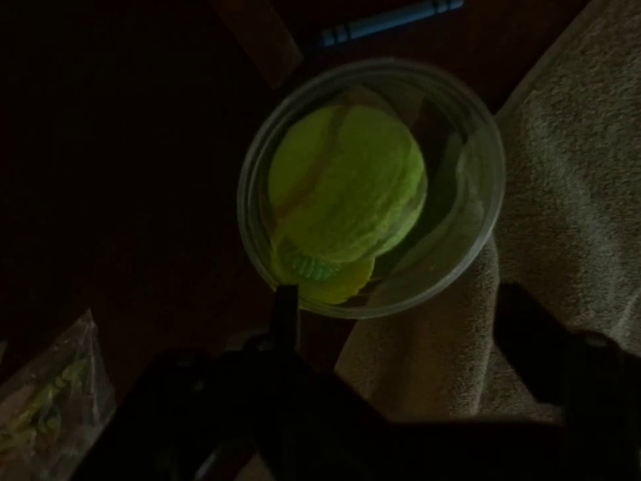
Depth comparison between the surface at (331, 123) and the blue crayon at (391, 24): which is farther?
the blue crayon at (391, 24)
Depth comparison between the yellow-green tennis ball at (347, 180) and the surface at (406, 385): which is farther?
the surface at (406, 385)
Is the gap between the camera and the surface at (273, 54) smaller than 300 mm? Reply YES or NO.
YES
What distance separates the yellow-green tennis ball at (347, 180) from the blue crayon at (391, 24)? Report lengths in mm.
approx. 121 mm
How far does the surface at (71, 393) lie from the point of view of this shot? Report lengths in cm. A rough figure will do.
approx. 29 cm
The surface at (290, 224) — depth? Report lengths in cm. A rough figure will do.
approx. 18 cm
